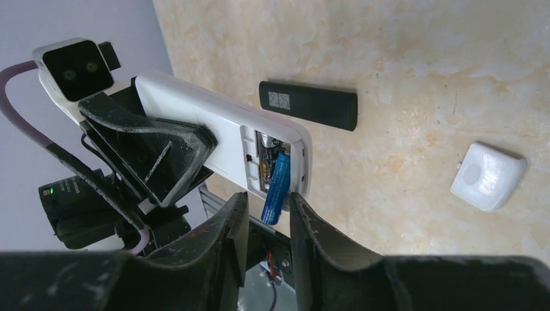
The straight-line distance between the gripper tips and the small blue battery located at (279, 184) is 1.0cm.
